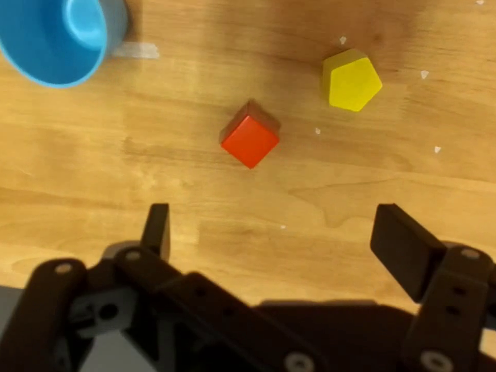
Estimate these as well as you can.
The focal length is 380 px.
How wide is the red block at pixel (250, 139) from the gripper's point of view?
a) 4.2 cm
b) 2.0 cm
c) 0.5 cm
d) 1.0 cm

a) 4.2 cm

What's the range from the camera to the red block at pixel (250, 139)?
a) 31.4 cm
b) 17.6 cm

a) 31.4 cm

